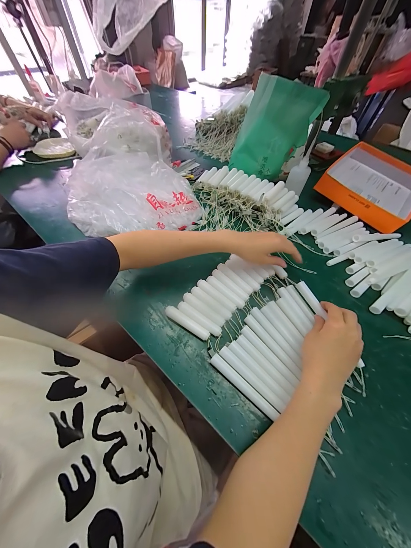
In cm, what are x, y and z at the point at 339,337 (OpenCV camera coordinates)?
(17.4, 8.3, 24.0)

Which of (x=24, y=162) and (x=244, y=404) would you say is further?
(x=24, y=162)

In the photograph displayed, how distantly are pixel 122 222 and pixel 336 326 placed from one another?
468 mm

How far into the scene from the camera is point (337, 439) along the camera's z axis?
24.3cm

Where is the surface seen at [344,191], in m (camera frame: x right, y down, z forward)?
(0.359, -0.211, 0.477)

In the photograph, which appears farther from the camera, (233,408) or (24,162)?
(24,162)

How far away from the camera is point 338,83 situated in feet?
1.554

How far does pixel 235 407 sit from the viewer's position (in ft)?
0.865

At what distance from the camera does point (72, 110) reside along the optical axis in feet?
2.053

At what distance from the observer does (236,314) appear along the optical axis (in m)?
0.335

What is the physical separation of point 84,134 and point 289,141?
2.257ft

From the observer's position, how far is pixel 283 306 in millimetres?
346

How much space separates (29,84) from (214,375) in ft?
5.607

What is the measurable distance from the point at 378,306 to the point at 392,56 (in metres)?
2.259

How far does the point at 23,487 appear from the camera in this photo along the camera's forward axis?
0.399 feet

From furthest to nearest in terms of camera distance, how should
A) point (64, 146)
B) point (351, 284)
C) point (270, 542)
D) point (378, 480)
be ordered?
point (64, 146) → point (351, 284) → point (378, 480) → point (270, 542)

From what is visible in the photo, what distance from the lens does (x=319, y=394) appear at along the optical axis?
21.6 cm

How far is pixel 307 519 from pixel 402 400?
205mm

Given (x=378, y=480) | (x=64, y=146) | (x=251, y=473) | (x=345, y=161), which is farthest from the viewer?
(x=64, y=146)

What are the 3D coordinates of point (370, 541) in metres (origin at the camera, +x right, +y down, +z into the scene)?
(0.174, 0.282, 0.195)

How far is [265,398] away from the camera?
0.855 ft

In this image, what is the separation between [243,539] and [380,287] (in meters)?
0.432

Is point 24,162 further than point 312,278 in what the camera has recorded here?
Yes
